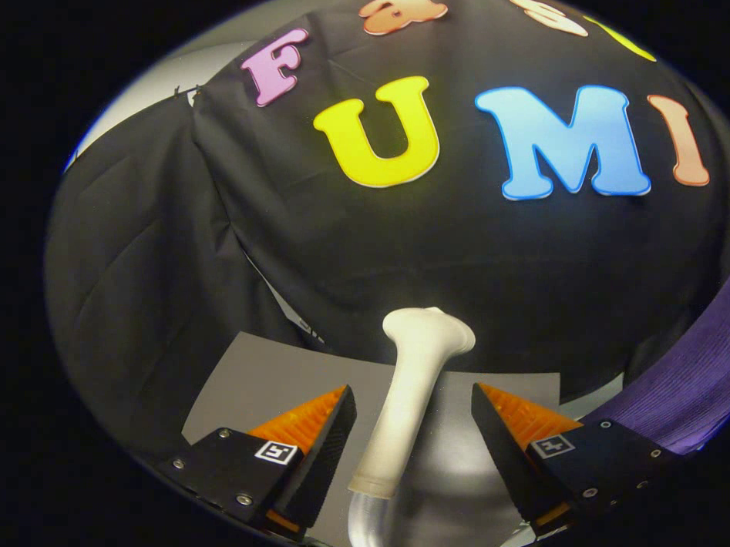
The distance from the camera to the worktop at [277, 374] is 0.31 m.
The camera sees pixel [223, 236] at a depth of 0.77 m.
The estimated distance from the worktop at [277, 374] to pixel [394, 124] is 0.58 m.
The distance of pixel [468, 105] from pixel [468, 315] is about 0.59 m.
